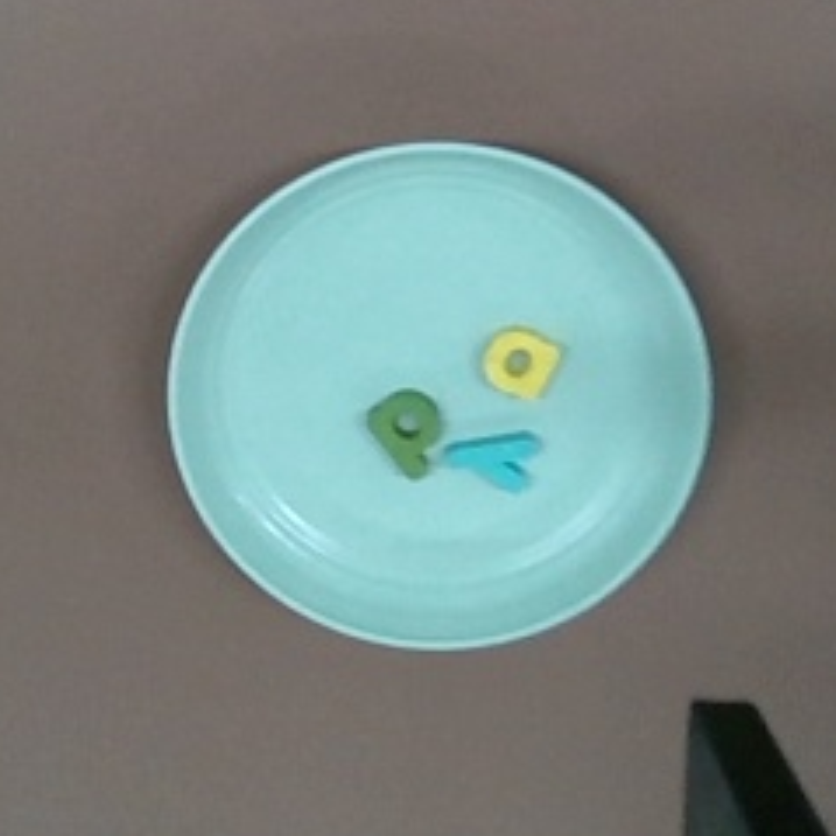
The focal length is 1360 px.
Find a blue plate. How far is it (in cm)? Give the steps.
Location: (477, 526)
Endpoints: (169, 397), (711, 397)
Size in the image = 711 - 169 = 542 px
Real size ≈ 19.9 cm
Distance from the camera = focal length × real size / size in the image = 1360 × 19.9 / 542 = 49.9 cm
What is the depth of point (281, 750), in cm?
56.7
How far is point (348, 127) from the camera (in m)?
0.50
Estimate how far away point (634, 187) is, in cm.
50.0
